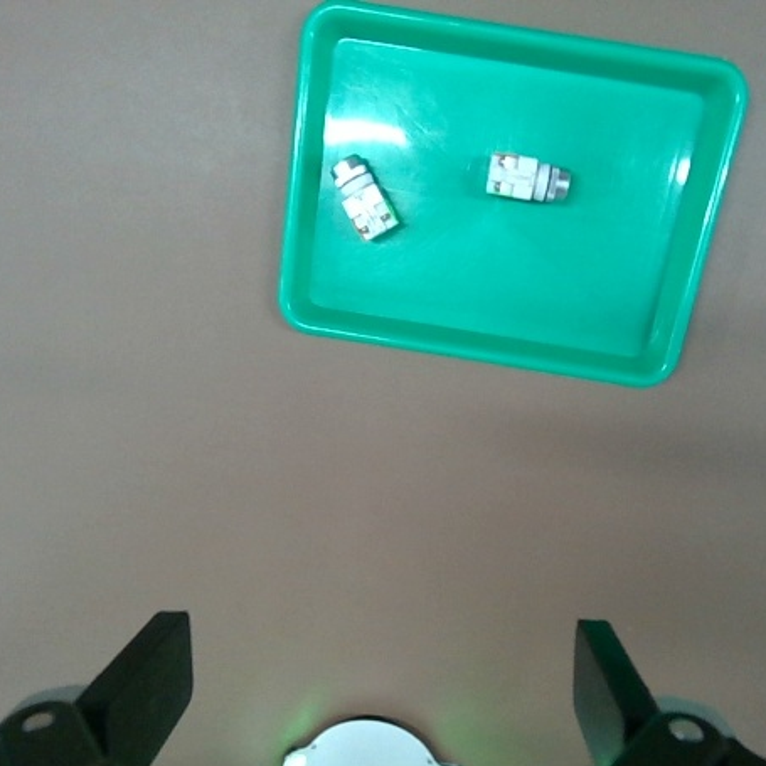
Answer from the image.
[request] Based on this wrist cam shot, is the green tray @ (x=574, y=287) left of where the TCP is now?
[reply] No.
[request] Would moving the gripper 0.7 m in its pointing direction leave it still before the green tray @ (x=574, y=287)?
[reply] No.
